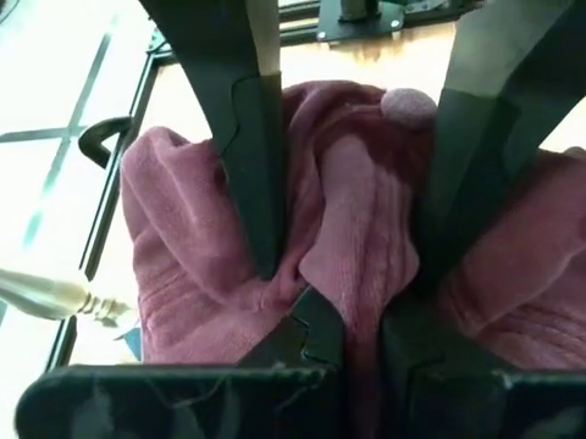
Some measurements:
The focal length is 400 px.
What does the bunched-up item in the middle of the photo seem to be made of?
It seems to be made of soft fabric.
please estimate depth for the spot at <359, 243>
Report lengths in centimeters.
Around 9.1 centimetres.
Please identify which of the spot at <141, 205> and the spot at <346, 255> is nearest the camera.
The spot at <346, 255>.
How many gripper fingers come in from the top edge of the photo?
Two
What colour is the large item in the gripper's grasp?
It is a dusty maroon or dark pink.
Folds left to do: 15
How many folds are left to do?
15 folds
